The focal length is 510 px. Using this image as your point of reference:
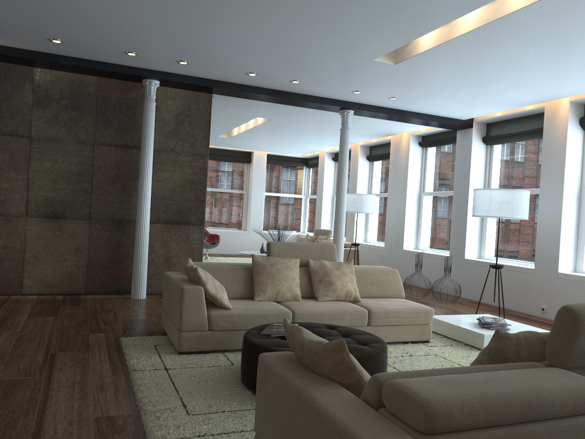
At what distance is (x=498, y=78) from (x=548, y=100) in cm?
135

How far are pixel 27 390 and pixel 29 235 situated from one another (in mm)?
3706

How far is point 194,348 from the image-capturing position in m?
4.22

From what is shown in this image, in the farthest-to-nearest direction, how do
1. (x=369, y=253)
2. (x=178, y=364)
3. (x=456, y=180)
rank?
(x=369, y=253), (x=456, y=180), (x=178, y=364)

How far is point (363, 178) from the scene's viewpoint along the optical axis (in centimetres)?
1218

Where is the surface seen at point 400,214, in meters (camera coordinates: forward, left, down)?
(10.39, -2.22, -0.11)

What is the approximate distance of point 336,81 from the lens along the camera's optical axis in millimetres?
6577

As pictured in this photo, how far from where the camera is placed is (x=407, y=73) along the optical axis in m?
6.03

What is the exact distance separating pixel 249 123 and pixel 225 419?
8.44 meters

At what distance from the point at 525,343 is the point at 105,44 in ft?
17.3

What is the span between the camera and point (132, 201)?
692 centimetres

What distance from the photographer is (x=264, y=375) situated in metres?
2.23

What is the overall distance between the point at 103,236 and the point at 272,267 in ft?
9.77

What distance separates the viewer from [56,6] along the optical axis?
4.62 metres

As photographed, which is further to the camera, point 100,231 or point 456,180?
point 456,180

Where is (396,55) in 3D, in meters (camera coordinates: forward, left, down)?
(5.70, -1.17, -1.85)

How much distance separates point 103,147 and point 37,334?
2.93 metres

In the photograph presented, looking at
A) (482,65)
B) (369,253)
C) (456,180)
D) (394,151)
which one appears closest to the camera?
(482,65)

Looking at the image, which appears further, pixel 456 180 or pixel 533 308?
pixel 456 180

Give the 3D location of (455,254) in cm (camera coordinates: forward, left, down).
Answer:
(881, -283, 60)

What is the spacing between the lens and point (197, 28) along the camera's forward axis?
4950 mm

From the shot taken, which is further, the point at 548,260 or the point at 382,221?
the point at 382,221

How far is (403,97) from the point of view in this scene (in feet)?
23.6
